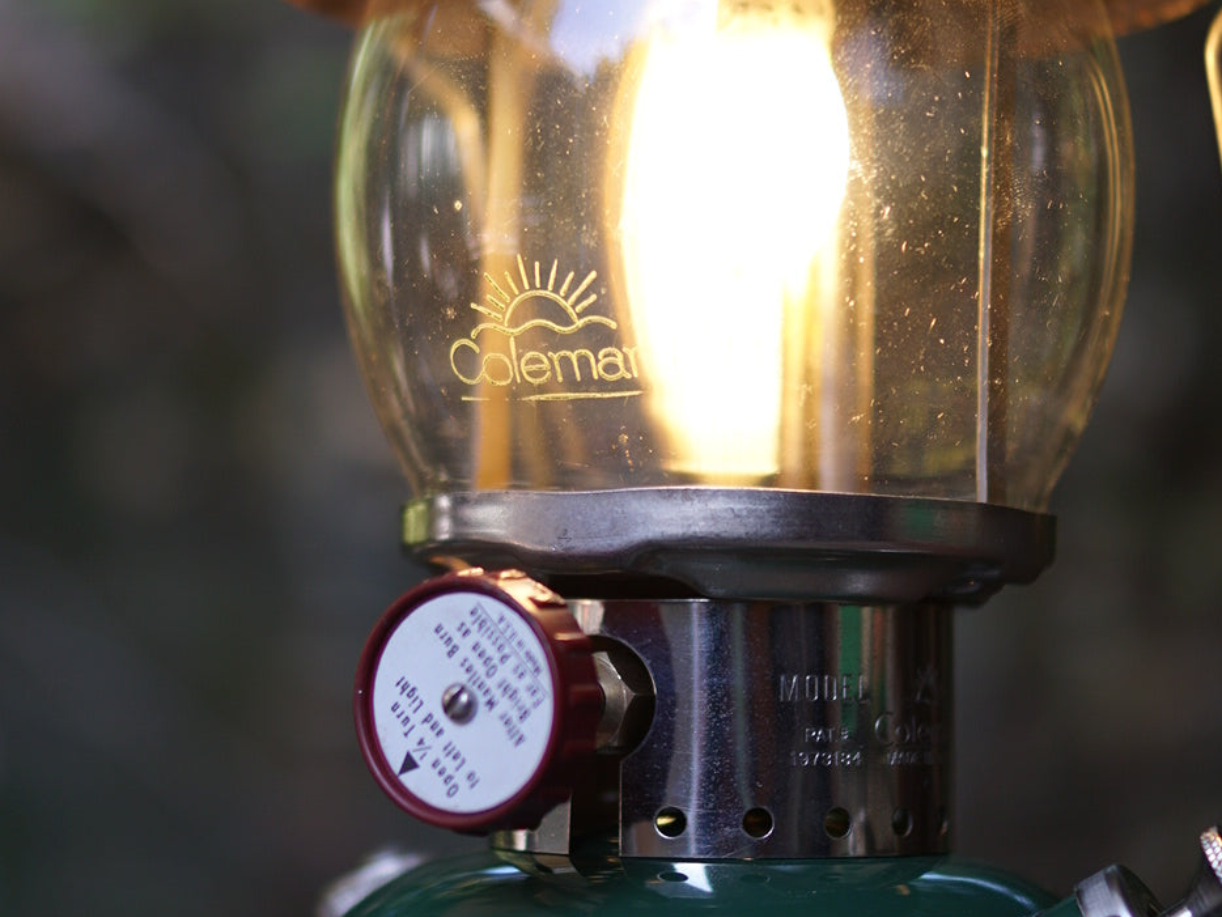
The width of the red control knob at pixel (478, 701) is 4 cm.
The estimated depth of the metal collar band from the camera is 47 cm.
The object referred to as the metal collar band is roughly 10 cm long.
